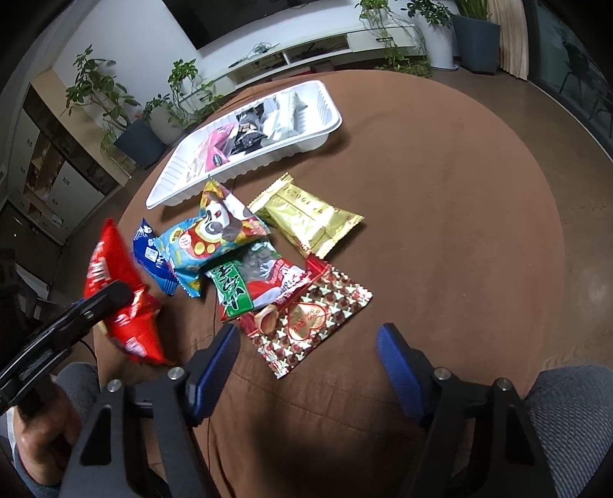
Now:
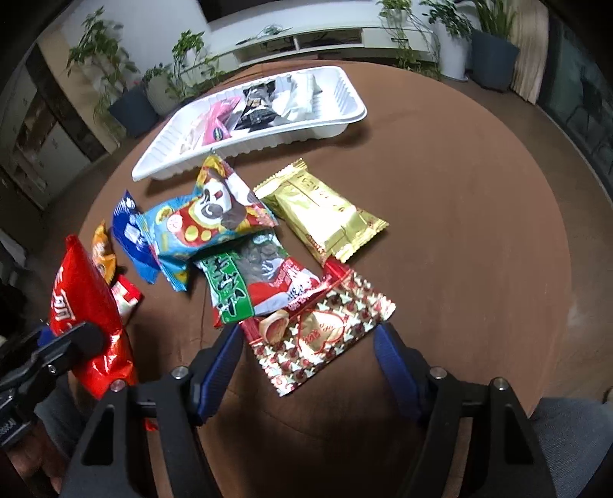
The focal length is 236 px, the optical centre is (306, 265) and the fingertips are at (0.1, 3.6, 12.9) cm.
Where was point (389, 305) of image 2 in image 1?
[366, 293]
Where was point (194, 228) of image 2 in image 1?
[201, 244]
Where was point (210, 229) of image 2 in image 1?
[214, 243]
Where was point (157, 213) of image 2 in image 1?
[170, 235]
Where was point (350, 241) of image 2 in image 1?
[331, 237]
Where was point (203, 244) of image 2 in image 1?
[209, 256]
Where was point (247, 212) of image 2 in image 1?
[243, 225]
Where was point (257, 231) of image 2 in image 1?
[253, 240]
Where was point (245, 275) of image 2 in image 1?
[246, 277]
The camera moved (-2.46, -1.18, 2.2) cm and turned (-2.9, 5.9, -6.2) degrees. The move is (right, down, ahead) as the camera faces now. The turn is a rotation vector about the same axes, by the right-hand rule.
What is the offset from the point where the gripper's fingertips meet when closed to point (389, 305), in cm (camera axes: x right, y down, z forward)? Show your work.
Match in image 1: (366, 293)
Lens distortion: small
With the camera's turn undone = (366, 293) rotated by (2.9, -5.9, 6.2) degrees = (338, 285)
Shift in x = 338 - 389 = -51 px
Pixels from centre = 338 - 306 = 32 px
Depth = (focal length × move right - pixels from centre × move ahead) / shift = (236 × (-2.46) - 32 × 2.2) / (-51) = (-580.56 - 70.4) / (-51) = -650.96 / (-51) = 12.8 cm
Right of the camera ≈ 4.8 cm
Down from the camera ≈ 2.3 cm
Offset = (right, down, depth) - fingertips = (4.8, 2.3, 12.8) - (0.1, 3.6, 12.9) = (4.7, -1.3, -0.1) cm
Between the fingers? maybe
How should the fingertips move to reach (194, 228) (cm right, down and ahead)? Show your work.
Match in image 1: (201, 244)
Lens distortion: small
With the camera's turn undone = (201, 244) rotated by (2.9, -5.9, 6.2) degrees = (173, 217)
Shift in x = 173 - 194 = -21 px
Pixels from centre = 173 - 306 = -133 px
Depth = (focal length × move right - pixels from centre × move ahead) / shift = (236 × (-2.46) - (-133) × 2.2) / (-21) = (-580.56 - (-292.6)) / (-21) = -287.96 / (-21) = 13.7 cm
Right of the camera ≈ -7.2 cm
Down from the camera ≈ -2.3 cm
Offset = (right, down, depth) - fingertips = (-7.2, -2.3, 13.7) - (0.1, 3.6, 12.9) = (-7.3, -5.9, 0.8) cm
Between the fingers? no
